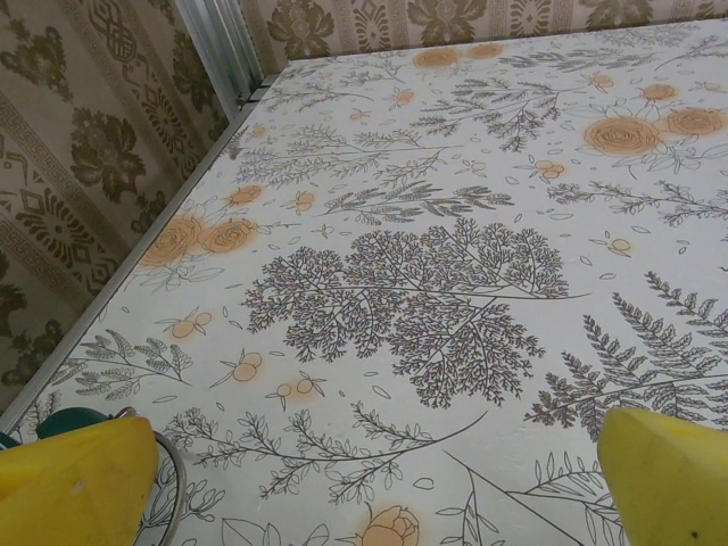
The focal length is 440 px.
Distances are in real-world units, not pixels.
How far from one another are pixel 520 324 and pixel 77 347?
0.221 metres

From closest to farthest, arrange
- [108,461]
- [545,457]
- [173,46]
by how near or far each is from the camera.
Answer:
[108,461] < [545,457] < [173,46]

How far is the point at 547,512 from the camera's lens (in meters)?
0.140

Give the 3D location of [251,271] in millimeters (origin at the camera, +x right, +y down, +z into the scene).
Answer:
(-64, -1, 243)

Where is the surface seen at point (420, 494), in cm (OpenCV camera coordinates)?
(1.8, 7.6, 15.1)

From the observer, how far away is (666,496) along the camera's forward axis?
7.3 centimetres

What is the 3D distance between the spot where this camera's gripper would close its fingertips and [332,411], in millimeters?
89

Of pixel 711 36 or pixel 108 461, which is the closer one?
pixel 108 461

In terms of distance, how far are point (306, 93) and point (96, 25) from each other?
0.161 meters

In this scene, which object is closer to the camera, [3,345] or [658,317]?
[658,317]

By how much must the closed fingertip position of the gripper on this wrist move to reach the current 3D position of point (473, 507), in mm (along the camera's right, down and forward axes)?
(33, 43, 52)

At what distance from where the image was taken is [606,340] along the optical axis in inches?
6.94

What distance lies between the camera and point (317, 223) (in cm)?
26.0

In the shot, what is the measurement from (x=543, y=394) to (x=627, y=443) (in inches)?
3.38

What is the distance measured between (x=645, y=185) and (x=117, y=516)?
0.850 feet

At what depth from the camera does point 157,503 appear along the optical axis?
165 millimetres

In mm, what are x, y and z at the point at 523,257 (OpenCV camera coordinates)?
(75, -8, 213)

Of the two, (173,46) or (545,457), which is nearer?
(545,457)

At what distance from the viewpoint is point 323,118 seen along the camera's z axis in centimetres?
34.5

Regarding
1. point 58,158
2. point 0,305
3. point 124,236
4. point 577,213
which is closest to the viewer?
point 577,213

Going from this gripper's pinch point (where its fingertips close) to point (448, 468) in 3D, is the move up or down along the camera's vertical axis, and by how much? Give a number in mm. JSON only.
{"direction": "down", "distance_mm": 34}

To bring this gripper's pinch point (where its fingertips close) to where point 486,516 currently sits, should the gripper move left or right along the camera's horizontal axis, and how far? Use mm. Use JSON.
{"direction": "right", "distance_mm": 37}

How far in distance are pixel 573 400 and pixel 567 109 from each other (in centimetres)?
20.9

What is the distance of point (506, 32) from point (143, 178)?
0.342 meters

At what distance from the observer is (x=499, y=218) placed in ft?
0.768

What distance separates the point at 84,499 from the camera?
73 mm

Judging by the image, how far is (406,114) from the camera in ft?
1.070
